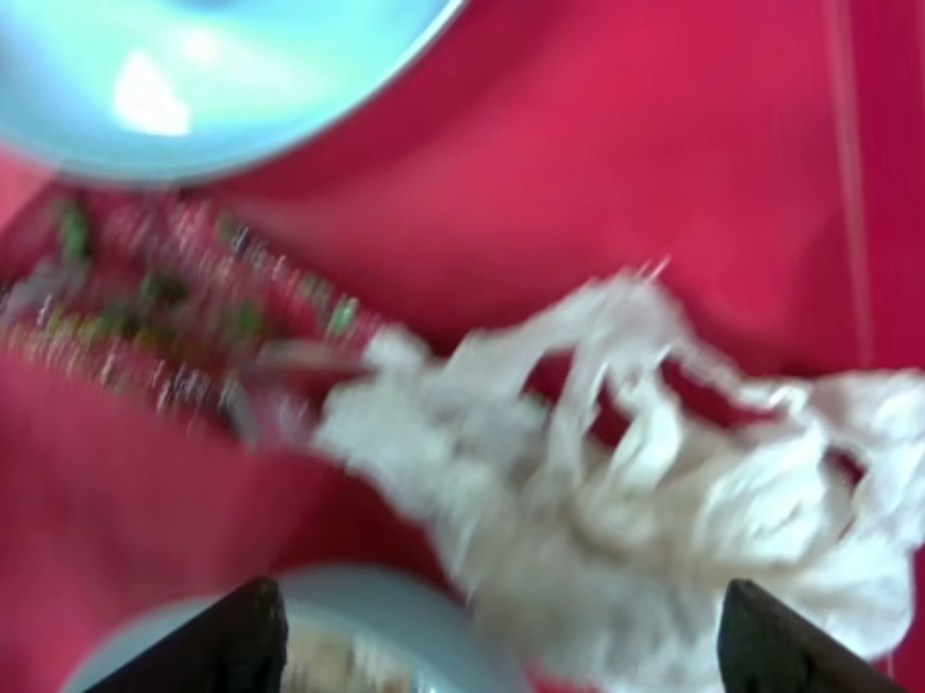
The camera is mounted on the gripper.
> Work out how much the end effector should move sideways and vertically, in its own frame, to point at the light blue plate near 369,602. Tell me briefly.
Move the gripper 3.2 centimeters left and 4.6 centimeters down.
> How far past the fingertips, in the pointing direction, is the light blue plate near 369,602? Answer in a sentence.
Ignoring sideways offset, the light blue plate near 369,602 is ahead of the fingertips along the gripper's axis by 4.9 centimeters.
